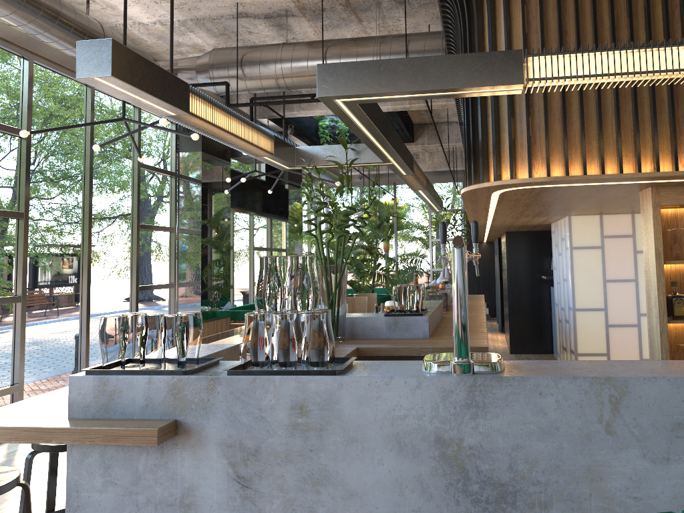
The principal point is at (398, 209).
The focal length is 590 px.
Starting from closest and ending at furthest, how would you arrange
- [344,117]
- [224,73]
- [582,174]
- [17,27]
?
[344,117] < [582,174] < [17,27] < [224,73]

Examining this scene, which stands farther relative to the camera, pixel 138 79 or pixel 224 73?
pixel 224 73

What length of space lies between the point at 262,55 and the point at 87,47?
4339 millimetres

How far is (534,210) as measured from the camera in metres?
5.53

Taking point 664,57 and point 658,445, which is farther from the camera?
point 664,57

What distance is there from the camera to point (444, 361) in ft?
6.79

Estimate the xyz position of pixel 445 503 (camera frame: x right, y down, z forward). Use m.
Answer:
(0.15, 0.97, 1.95)

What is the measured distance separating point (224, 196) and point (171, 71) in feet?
15.2

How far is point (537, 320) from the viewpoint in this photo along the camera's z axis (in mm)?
9772

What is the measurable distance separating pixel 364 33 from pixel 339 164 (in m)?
3.77

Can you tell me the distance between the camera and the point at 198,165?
8797 mm

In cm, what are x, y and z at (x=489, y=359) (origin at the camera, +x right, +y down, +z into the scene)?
(32, 53, 207)

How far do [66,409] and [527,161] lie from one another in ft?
8.69

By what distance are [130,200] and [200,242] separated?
4.20ft

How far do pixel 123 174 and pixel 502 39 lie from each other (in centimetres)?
572

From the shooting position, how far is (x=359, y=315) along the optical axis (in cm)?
429

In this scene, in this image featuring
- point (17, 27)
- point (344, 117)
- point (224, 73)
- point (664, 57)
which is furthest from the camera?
point (224, 73)

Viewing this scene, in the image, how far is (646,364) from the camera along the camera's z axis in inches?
83.0

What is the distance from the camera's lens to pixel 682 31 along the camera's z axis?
3457 mm

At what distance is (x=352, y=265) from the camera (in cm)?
1300

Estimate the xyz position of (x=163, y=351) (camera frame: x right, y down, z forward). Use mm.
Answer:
(-854, 517, 2161)

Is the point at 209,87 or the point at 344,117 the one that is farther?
the point at 209,87

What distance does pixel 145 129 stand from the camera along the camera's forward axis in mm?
8139
